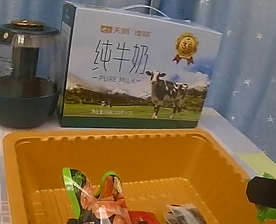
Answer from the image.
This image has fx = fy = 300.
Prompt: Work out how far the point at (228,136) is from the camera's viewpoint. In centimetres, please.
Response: 63.0cm

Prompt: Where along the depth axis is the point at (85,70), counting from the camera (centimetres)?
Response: 48.3cm

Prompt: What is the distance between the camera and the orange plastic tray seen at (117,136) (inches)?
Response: 14.2in

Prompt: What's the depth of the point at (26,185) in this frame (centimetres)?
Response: 30.1cm

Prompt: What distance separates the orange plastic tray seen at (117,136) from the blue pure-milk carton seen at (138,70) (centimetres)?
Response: 18.6cm

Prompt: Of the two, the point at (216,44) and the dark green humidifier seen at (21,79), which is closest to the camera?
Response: the dark green humidifier seen at (21,79)

